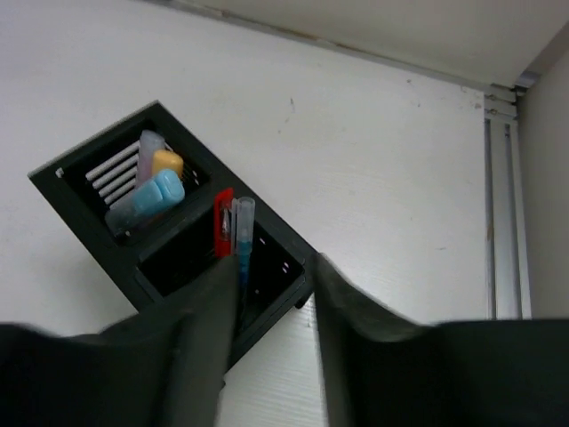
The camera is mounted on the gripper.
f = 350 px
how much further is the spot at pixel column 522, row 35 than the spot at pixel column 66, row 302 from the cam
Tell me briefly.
143 mm behind.
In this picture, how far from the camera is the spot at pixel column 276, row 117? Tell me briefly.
Depth: 444 mm.
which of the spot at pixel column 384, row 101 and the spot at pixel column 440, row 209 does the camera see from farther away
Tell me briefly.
Farther: the spot at pixel column 384, row 101
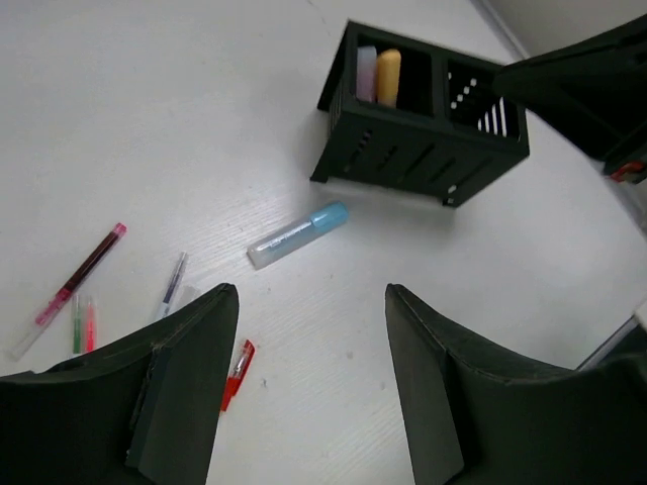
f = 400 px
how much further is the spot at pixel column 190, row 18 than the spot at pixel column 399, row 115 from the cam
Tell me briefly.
134 mm behind.
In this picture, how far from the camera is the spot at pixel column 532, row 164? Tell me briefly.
Depth: 548 mm.
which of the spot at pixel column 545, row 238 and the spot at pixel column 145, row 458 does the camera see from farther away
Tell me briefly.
Farther: the spot at pixel column 545, row 238
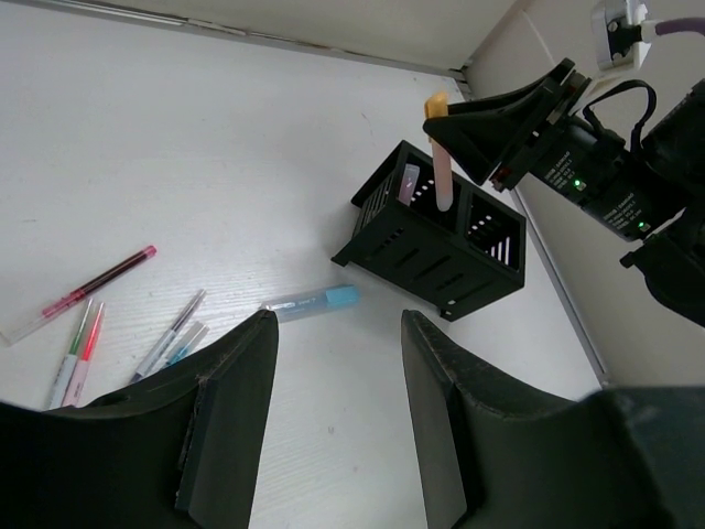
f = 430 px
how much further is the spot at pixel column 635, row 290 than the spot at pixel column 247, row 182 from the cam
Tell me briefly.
175 mm behind.
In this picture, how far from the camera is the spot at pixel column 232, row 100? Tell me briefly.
Depth: 560 mm.
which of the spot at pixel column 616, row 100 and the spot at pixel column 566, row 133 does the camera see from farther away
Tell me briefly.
Farther: the spot at pixel column 616, row 100
